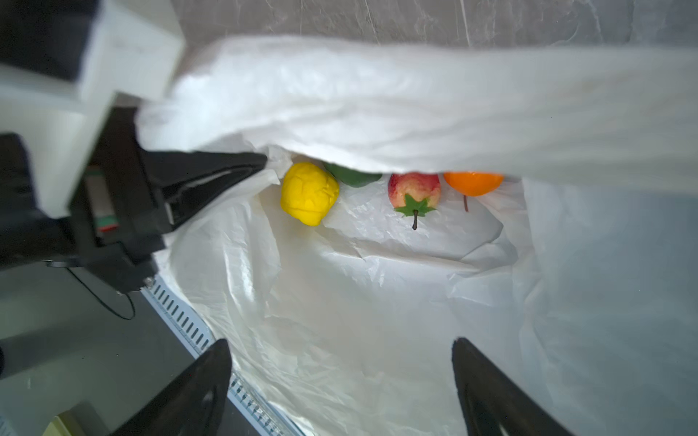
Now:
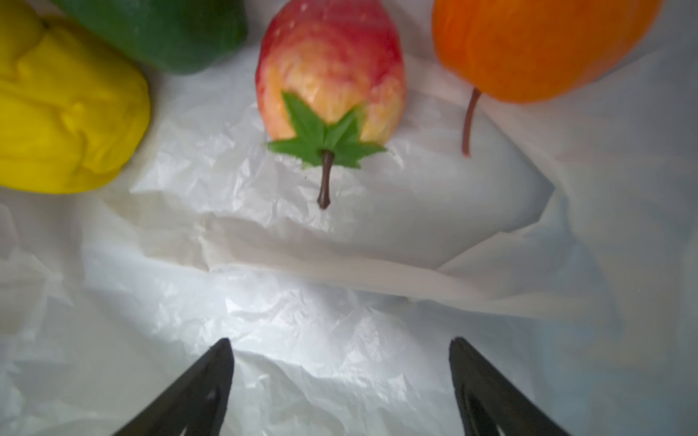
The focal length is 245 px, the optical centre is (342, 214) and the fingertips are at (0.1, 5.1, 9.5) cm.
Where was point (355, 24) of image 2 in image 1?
[425, 175]
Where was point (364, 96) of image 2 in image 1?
[429, 194]
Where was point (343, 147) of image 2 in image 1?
[421, 209]
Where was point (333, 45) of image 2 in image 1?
[419, 181]
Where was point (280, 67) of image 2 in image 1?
[403, 187]
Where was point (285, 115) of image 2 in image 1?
[403, 199]
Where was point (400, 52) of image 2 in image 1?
[439, 181]
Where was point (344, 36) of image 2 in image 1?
[422, 178]
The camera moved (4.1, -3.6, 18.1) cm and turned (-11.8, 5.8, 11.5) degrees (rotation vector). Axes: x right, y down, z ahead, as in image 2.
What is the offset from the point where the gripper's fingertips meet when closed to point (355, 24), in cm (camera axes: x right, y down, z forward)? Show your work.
Match in image 1: (425, 175)
Lens distortion: small, but non-square pixels can throw off triangulation
Estimated depth ≈ 9.4 cm
Right of the camera ≈ 0.5 cm
Down from the camera ≈ -6.8 cm
Offset = (right, down, depth) - fingertips = (0.5, -6.8, 9.4) - (0.1, 5.1, 9.5) = (0.4, -11.9, -0.1) cm
Between the fingers? no
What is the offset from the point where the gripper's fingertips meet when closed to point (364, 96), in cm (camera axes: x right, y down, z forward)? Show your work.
Match in image 1: (429, 194)
Lens distortion: small, but non-square pixels can throw off triangulation
Estimated depth ≈ 9.5 cm
Right of the camera ≈ 0.9 cm
Down from the camera ≈ -4.3 cm
Offset = (right, down, depth) - fingertips = (0.9, -4.3, 9.5) - (0.1, 5.1, 9.5) = (0.8, -9.4, 0.0) cm
Between the fingers? no
